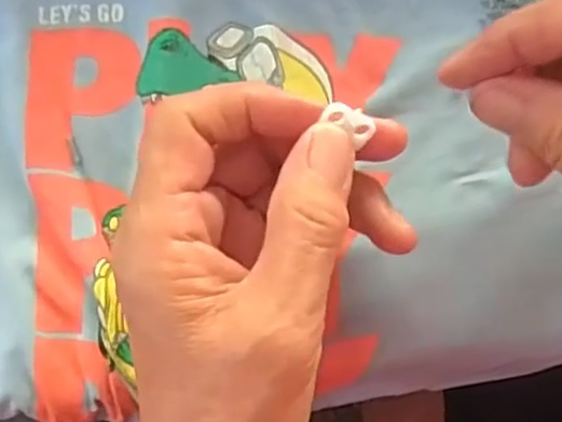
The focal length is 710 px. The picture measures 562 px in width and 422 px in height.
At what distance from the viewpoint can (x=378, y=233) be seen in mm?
227

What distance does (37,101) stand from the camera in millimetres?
279

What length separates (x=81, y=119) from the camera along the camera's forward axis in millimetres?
280

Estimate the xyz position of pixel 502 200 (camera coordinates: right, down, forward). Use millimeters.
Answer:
(85, -4, 276)

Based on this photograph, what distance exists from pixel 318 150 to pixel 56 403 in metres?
0.133

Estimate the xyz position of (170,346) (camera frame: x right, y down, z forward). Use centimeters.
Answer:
(-3.1, 3.8, 20.0)

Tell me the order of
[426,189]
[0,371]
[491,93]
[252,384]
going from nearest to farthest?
[252,384] < [491,93] < [0,371] < [426,189]

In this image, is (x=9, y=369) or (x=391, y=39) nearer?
(x=9, y=369)

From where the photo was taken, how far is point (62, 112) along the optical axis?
0.279m

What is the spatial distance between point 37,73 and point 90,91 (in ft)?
0.073

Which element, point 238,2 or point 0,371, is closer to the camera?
point 0,371

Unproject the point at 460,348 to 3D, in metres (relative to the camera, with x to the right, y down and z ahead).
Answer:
(0.068, 0.052, 0.273)

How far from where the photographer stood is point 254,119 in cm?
21.0

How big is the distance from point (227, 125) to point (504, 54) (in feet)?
0.284

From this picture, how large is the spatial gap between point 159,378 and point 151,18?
0.498ft

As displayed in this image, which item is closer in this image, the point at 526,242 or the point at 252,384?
the point at 252,384

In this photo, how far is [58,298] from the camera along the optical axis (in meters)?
0.258

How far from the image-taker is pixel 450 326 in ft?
0.901

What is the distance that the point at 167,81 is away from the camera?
0.281 meters

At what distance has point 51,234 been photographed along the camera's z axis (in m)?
0.263

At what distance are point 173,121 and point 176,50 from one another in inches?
3.49

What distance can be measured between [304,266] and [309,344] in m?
0.021

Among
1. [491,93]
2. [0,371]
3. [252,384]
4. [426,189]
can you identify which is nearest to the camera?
[252,384]
